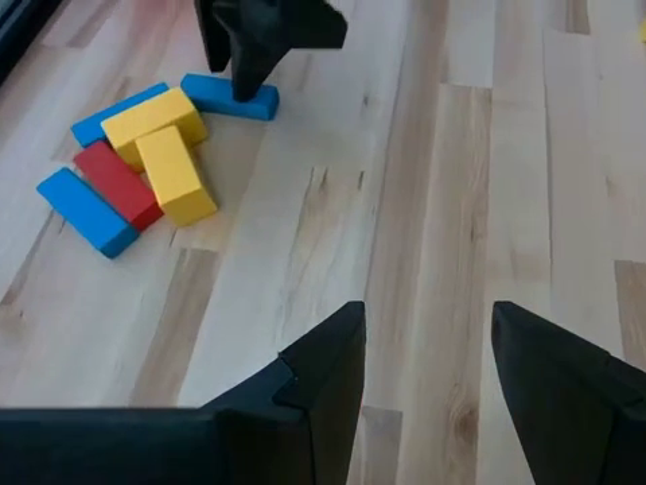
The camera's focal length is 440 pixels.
sideways move needed to align with the red block seen at [117, 182]?
left by 201mm
What is the fingertip distance to the yellow block seen at [186, 202]?
roughly 237mm
How far forward of the tool tip is the red block seen at [117, 182], along the tool axis?
roughly 203mm
Tell me the sideways distance I'd have to cover to line up with the blue block seen at [102, 227].
left by 201mm
Along the gripper's pointing direction, how far is the fingertip plane from the blue block seen at [102, 227]?
roughly 177mm
